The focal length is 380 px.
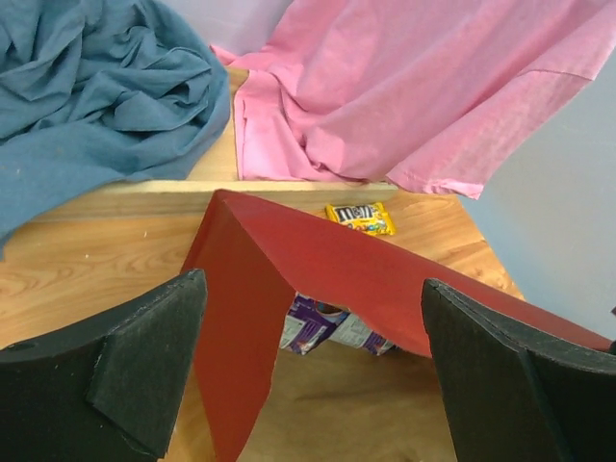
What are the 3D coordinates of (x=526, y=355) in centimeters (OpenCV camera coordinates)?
(4.2, 2.4, 7.4)

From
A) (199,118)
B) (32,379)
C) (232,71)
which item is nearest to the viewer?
(32,379)

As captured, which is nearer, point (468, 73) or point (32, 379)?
point (32, 379)

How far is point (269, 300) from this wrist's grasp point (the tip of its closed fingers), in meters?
0.101

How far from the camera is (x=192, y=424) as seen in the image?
13.95 inches

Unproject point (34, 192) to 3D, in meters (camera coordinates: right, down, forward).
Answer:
(-0.245, -0.036, 0.325)

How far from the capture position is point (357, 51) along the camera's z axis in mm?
553

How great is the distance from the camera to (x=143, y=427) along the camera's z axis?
0.096m

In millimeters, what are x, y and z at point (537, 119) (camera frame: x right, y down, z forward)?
(235, -120, 390)

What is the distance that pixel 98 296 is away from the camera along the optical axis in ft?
1.209

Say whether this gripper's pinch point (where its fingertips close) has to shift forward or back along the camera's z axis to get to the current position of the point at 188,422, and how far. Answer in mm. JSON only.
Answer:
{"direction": "forward", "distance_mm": 205}

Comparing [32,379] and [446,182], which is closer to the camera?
[32,379]

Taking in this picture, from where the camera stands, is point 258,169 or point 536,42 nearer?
point 536,42

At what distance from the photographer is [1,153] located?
329mm

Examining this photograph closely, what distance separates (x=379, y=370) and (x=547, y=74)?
38.2 cm

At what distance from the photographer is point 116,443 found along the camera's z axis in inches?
3.31

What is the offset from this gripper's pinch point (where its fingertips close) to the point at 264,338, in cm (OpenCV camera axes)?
(-3.2, 4.9, 9.4)

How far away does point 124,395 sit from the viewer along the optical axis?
86mm

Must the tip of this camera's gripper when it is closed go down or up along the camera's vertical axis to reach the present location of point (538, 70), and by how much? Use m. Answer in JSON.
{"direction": "up", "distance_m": 0.174}

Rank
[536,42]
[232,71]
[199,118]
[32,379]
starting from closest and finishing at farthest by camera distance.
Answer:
[32,379] → [536,42] → [199,118] → [232,71]

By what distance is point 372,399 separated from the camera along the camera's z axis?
46.2 centimetres

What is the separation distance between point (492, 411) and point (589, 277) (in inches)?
32.24

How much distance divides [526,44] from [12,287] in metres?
0.540

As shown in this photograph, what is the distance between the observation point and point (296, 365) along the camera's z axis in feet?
1.431

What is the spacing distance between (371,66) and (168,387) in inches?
21.36

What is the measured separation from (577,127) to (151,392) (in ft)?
2.810

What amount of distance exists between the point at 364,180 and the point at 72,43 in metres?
0.412
